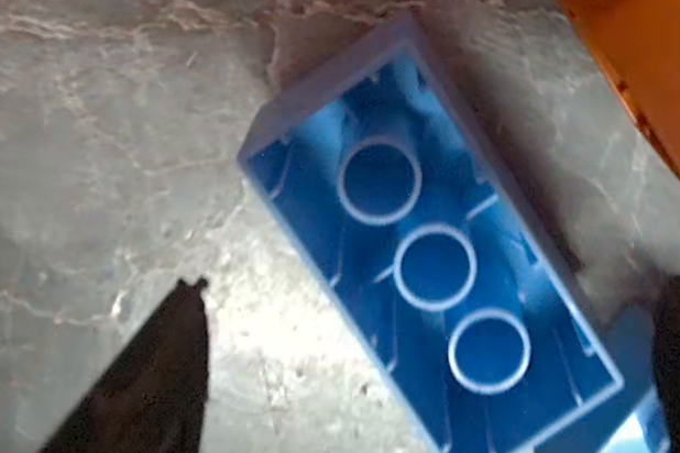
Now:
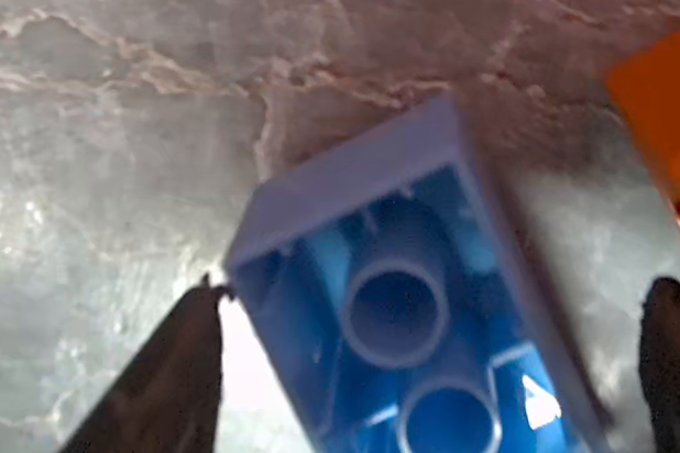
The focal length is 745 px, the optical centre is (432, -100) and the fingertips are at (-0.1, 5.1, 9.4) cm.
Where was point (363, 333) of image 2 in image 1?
[356, 201]
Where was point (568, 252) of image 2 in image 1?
[533, 133]
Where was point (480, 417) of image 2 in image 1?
[460, 254]
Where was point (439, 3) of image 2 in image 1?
out of view
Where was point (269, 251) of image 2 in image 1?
[272, 143]
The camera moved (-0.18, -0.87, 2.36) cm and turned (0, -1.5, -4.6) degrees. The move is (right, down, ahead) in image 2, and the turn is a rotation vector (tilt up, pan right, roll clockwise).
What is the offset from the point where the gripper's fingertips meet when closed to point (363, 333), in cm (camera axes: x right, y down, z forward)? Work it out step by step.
Match in image 1: (356, 201)
Lens distortion: small
Corrected for the turn = (356, 201) rotated by (0, 1.5, 4.6) degrees = (352, 194)
Parallax in y = 194 - 333 = -139 px
Pixels from centre = 194 - (-100) = 294 px
Depth = (focal length * move down - pixels from centre * move ahead) / parallax = (745 * (-0.87) - 294 * 2.36) / (-139) = (-648.15 - 693.84) / (-139) = -1341.99 / (-139) = 9.7 cm
Right of the camera ~ -0.9 cm
Down from the camera ~ 5.3 cm
Offset = (right, down, depth) - fingertips = (-0.9, 5.3, 9.7) - (-0.1, 5.1, 9.4) = (-0.8, 0.2, 0.3) cm
Would the fingertips close on that exact spot? yes
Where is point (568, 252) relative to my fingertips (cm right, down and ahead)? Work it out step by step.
Match in image 1: (533, 133)
Lens distortion: small
Corrected for the turn = (533, 133) rotated by (0, 1.5, 4.6) degrees = (534, 142)
Parallax in y = 142 - 252 = -110 px
Pixels from centre = 142 - (-100) = 242 px
Depth = (focal length * move down - pixels from centre * move ahead) / parallax = (745 * (-0.87) - 242 * 2.36) / (-110) = (-648.15 - 571.12) / (-110) = -1219.27 / (-110) = 11.1 cm
Right of the camera ~ 2.0 cm
Down from the camera ~ 4.9 cm
Offset = (right, down, depth) - fingertips = (2.0, 4.9, 11.1) - (-0.1, 5.1, 9.4) = (2.1, -0.2, 1.7) cm
Would the fingertips close on that exact spot? no
